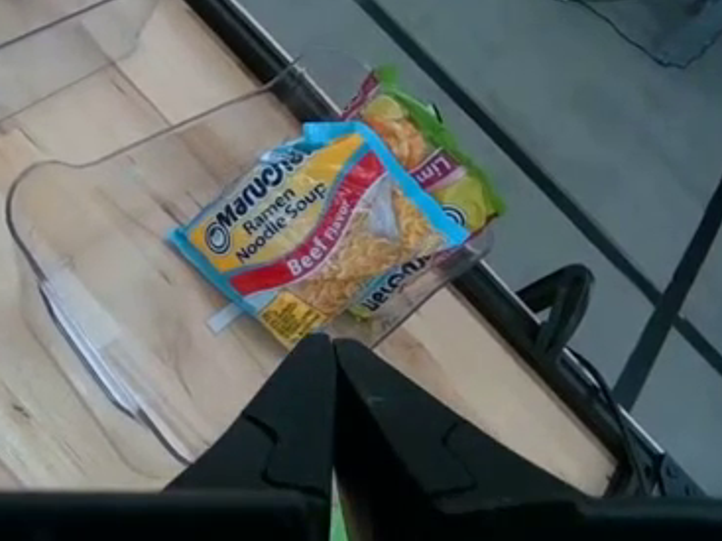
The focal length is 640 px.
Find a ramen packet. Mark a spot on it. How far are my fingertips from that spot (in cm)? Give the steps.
Where the fingertips would meet: at (335, 363), depth ≈ 10.9 cm
Ramen packet: at (327, 215), depth ≈ 36.8 cm
Ahead = object depth - fingertip depth = 36.8 - 10.9 = 25.9 cm
Right of the fingertips ≈ 2.1 cm
Down from the fingertips ≈ -4.1 cm
Straight-line distance = √(ahead² + right² + down²) = √(25.9² + 2.1² + (-4.1)²) = 26.3 cm
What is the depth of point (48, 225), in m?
0.40
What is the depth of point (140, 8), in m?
0.43
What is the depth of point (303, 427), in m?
0.07
